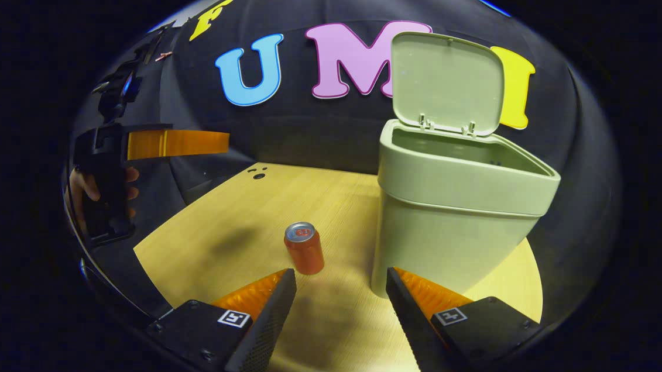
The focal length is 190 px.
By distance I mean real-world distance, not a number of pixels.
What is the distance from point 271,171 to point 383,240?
2.241 feet

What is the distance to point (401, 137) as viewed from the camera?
28.2cm

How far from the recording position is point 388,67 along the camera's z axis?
37.9 cm

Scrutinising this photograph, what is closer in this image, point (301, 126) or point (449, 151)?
point (449, 151)

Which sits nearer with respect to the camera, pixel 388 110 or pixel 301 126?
pixel 388 110

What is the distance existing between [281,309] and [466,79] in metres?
0.38

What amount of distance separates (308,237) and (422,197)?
20.0cm

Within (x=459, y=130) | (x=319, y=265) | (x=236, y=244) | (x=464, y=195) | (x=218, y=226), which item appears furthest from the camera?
(x=218, y=226)

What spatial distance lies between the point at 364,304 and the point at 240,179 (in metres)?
0.70

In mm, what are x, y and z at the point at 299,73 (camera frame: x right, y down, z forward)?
(-100, -393, 475)

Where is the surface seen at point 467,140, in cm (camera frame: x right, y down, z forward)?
(22.3, -8.9, 24.2)

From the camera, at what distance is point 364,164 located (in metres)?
0.65

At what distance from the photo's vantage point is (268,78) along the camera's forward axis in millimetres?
501

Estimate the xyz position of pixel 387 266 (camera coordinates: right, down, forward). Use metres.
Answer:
(0.070, 0.115, 0.209)

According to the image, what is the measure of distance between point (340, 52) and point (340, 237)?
552 mm

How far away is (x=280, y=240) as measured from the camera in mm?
418

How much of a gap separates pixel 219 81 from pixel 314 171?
586 millimetres

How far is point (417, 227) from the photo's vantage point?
15.7 centimetres

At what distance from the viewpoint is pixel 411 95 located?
241 millimetres

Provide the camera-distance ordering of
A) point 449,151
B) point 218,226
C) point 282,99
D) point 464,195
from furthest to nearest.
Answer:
1. point 282,99
2. point 218,226
3. point 449,151
4. point 464,195

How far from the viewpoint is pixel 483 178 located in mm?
108

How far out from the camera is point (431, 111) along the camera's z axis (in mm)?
245

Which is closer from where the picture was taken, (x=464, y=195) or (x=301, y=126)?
(x=464, y=195)
